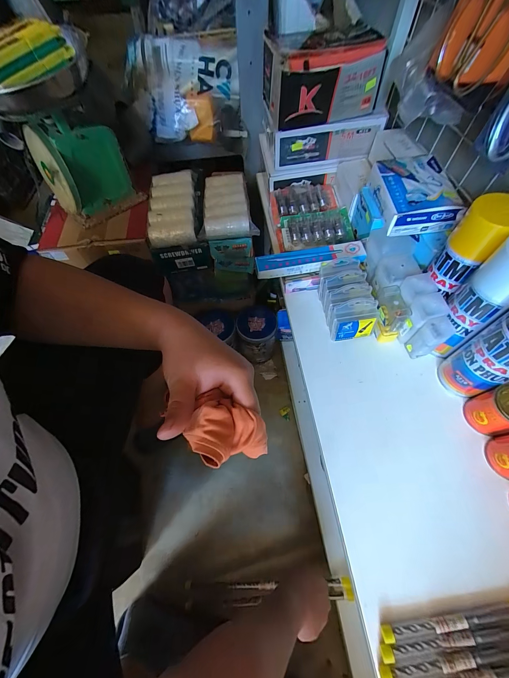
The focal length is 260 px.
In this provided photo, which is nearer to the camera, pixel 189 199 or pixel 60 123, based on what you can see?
pixel 60 123

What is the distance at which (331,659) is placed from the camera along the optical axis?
0.528m

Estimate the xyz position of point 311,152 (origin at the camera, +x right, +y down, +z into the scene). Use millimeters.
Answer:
(119, -394, 554)

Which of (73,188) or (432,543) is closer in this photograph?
(432,543)

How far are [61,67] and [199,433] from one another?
57.5 cm

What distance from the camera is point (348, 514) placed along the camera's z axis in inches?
15.16

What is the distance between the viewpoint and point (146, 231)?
530 mm

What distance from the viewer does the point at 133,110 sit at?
0.604 meters

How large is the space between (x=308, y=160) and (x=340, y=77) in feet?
0.449

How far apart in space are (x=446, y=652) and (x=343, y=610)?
12.15 inches

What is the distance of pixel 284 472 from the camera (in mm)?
695

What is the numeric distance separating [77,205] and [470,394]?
2.459 feet

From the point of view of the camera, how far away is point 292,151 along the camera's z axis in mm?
548

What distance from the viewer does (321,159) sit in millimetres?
569

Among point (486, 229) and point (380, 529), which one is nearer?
point (486, 229)

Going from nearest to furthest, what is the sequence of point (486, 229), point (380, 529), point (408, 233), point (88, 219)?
1. point (486, 229)
2. point (380, 529)
3. point (408, 233)
4. point (88, 219)

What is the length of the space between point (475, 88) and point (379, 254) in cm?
21.8

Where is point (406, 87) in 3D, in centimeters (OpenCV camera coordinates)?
(24.2, -40.1, 41.9)

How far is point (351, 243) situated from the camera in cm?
50.0

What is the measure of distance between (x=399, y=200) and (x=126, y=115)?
633 mm

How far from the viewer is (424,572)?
12.64 inches

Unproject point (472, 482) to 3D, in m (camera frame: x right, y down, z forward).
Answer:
(0.303, 0.200, 0.366)

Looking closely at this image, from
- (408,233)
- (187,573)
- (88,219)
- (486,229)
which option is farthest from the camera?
(187,573)
